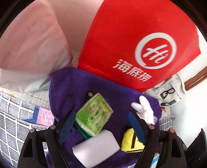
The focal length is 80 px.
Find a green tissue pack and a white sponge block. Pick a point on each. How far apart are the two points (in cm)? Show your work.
Green tissue pack: pixel (93, 114), depth: about 14.1 cm
White sponge block: pixel (96, 148), depth: about 10.9 cm
Offset across the image: about 5.6 cm
Depth offset = 14.1 - 10.9 = 3.2 cm
Distance = sqrt(offset across the image^2 + depth offset^2) = sqrt(5.6^2 + 3.2^2) = 6.4 cm
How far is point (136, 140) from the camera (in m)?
0.159
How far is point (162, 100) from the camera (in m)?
0.264
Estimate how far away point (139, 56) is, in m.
0.119
